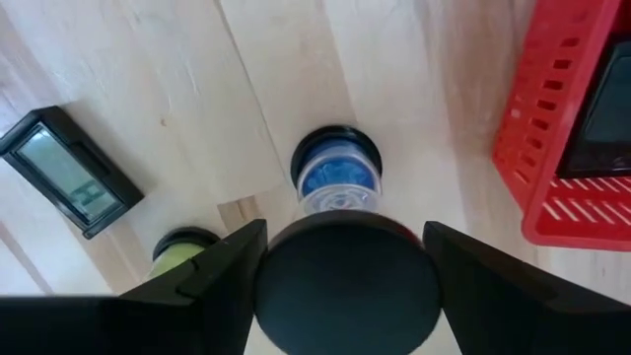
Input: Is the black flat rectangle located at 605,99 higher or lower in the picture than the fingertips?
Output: The black flat rectangle located at 605,99 is higher in the picture.
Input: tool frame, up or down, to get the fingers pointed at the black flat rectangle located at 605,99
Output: For pointing at the black flat rectangle located at 605,99, the required vertical shift in the gripper frame is up.
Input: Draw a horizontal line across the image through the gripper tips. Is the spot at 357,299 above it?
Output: No.
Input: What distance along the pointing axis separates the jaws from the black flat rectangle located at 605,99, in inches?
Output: Still 1.3 in.
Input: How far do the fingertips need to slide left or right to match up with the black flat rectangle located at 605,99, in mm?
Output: Roughly 103 mm to the right for the black flat rectangle located at 605,99.
